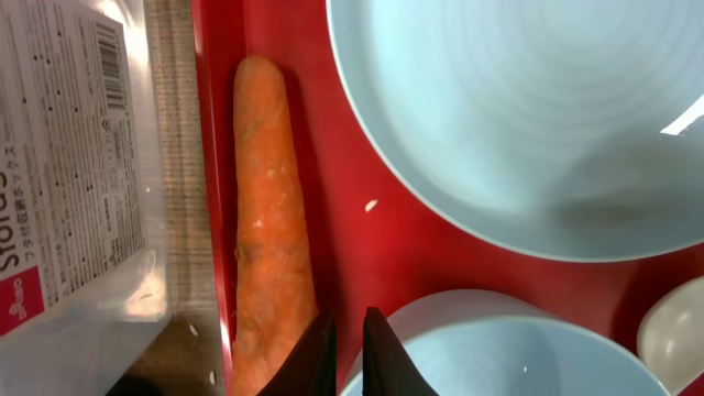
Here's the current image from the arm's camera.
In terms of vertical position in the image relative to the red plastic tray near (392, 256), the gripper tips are further down.
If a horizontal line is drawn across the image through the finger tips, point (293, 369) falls below it.
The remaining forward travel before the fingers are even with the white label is 0.016 m.
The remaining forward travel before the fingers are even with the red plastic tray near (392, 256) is 0.054 m.
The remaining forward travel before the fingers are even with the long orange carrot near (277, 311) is 0.023 m.
